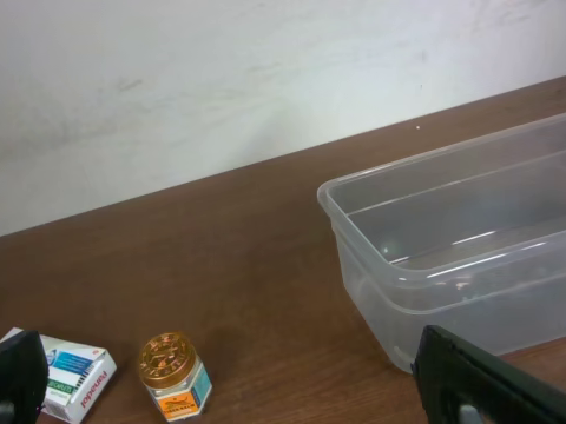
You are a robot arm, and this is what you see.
Prompt: Reading the camera's view from left to right, is the gripper reached before the jar located at (x=171, y=366)?
Response: No

Prompt: If someone wants to set a spoon beside the jar located at (x=171, y=366) on the same side as the gripper, which side, left or right, in the camera's view should they use?
Response: Right

